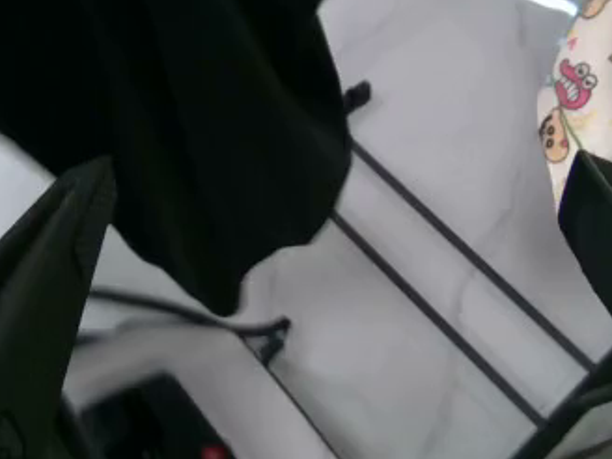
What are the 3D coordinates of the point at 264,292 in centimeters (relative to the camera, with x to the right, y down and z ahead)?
(-8.1, 11.6, 116.3)

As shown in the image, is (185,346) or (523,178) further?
(523,178)

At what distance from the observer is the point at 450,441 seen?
1.08 metres

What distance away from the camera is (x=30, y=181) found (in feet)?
3.93

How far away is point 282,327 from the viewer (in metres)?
1.13

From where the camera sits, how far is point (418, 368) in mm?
1122

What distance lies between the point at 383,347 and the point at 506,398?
0.23m

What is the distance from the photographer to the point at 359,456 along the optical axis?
1.06 meters

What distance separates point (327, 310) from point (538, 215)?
0.48 metres

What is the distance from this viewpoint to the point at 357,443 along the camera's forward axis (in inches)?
42.03

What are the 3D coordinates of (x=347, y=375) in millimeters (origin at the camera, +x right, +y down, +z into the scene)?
(74, 260, 1112)

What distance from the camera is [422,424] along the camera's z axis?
108.7cm

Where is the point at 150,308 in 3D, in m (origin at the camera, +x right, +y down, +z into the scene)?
(-0.285, 0.143, 1.115)

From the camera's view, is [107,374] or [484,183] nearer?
[107,374]

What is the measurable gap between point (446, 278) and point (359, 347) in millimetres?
221

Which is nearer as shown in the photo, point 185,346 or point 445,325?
point 185,346

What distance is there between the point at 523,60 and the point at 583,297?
0.56 meters

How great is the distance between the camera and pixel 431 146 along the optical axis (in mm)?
1306

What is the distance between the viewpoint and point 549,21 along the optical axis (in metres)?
1.40

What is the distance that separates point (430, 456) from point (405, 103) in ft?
2.37

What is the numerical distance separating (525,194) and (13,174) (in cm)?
104.5
